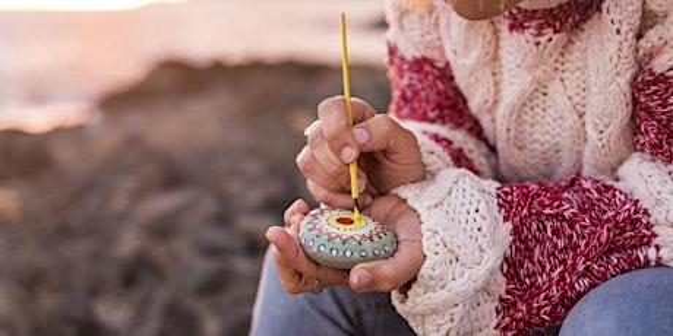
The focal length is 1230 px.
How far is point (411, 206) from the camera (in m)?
1.018
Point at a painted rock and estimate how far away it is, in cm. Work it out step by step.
Position in the image: (344, 238)
Opposite edges: (299, 233), (395, 244)
Apparent span = √((395 - 299)² + (244 - 233)²) = 97 px
True span ≈ 7.6 cm
Depth = focal length × true span / apparent span = 1230 × 7.6 / 97 = 96.4 cm
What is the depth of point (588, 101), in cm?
107.1
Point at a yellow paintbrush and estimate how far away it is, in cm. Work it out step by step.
Position in the image: (350, 116)
Opposite edges: (341, 13), (359, 221)
Apparent span = √((359 - 341)² + (221 - 13)²) = 209 px
True span ≈ 17.2 cm
Depth = focal length × true span / apparent span = 1230 × 17.2 / 209 = 101.2 cm
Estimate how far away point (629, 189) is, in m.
1.017
